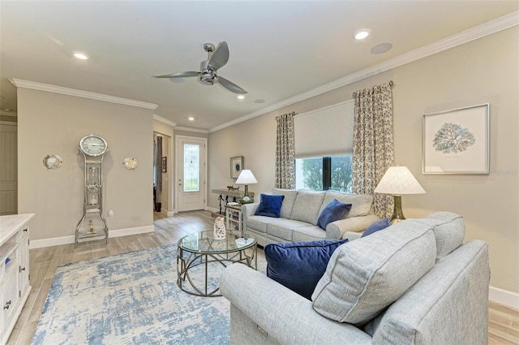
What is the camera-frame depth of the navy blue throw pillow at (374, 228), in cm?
176.4
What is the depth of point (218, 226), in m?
2.904
